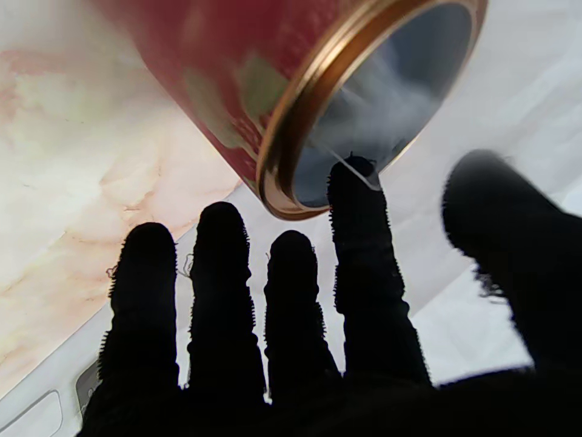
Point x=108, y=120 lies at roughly 24 cm from the camera.
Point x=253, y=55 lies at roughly 8 cm from the camera.
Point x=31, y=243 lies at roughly 27 cm from the camera.
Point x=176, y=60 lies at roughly 10 cm from the camera.
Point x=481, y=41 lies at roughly 41 cm from the camera.
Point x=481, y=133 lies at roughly 35 cm from the camera.
